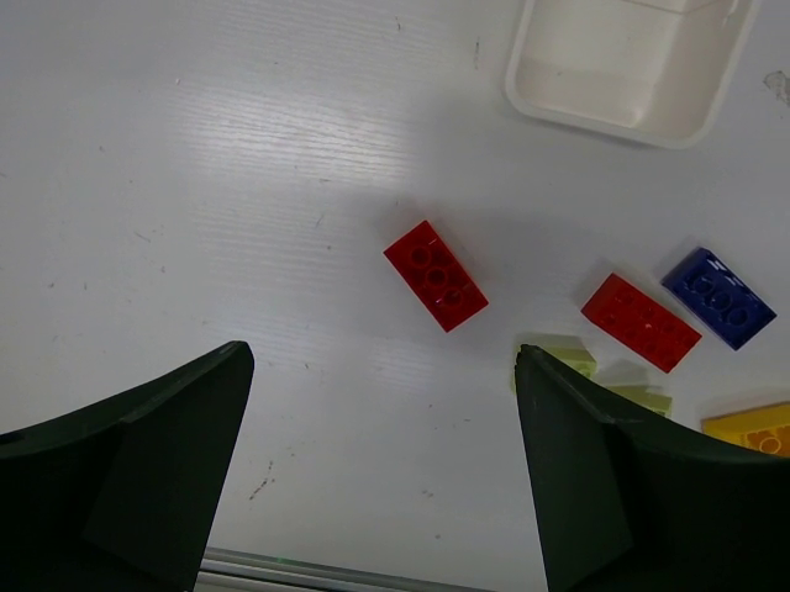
| the dark blue brick L/R of the gripper | Right. |
| gripper lateral delta to the red lego located at column 421, row 258 | 2.1 centimetres to the right. |
| the yellow lego located at column 760, row 431 left-right relation to gripper | Right. |
| the red lego located at column 421, row 258 forward distance from tips along the approach axis | 11.9 centimetres. |
| approach-axis distance from fingertips to the yellow lego located at column 760, row 431 | 5.1 centimetres. |
